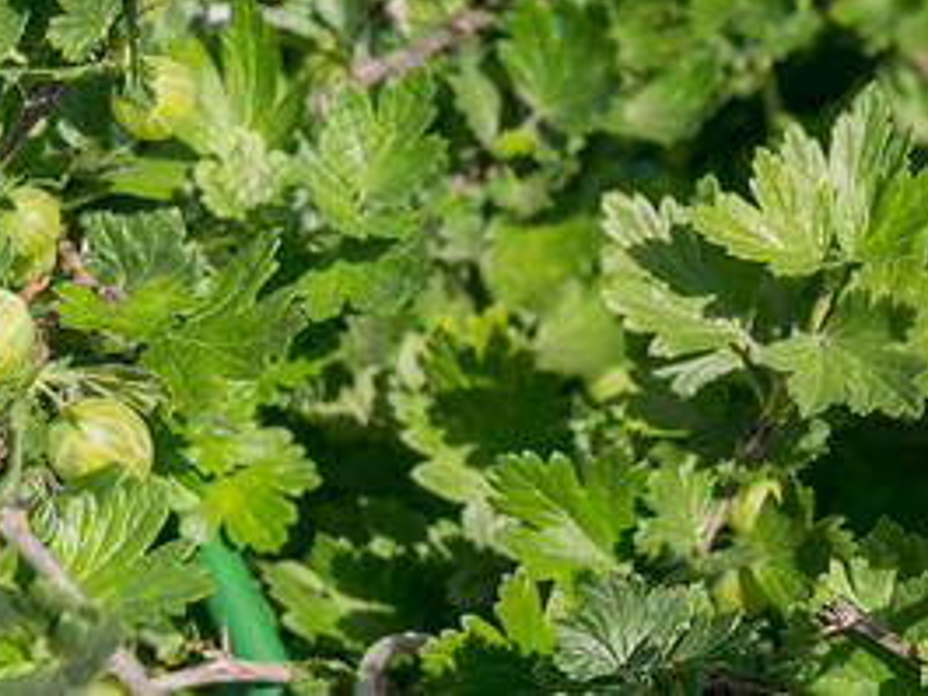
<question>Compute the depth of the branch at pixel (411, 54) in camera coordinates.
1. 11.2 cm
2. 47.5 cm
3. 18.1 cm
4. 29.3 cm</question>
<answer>2</answer>
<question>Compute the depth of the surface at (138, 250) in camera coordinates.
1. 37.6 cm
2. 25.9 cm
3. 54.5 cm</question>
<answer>1</answer>
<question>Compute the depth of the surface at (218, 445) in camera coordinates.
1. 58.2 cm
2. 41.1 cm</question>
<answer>2</answer>
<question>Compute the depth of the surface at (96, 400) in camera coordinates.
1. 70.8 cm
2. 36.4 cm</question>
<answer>2</answer>
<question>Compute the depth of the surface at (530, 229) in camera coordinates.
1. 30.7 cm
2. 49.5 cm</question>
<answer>2</answer>
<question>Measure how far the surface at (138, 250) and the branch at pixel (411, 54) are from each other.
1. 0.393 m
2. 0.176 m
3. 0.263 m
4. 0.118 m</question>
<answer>4</answer>
